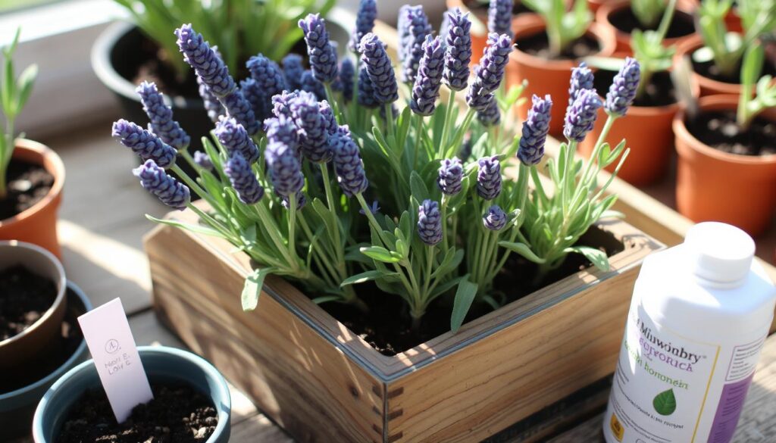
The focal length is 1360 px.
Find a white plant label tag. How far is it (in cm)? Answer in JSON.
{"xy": [116, 357], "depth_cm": 85.3}
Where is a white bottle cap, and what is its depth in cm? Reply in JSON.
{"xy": [719, 251], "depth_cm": 78.6}
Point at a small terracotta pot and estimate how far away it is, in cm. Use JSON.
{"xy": [546, 70], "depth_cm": 117.2}
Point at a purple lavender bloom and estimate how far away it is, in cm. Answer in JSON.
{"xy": [457, 50], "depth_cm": 80.0}
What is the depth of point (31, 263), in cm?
100.7
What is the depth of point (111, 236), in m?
1.141
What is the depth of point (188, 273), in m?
0.967
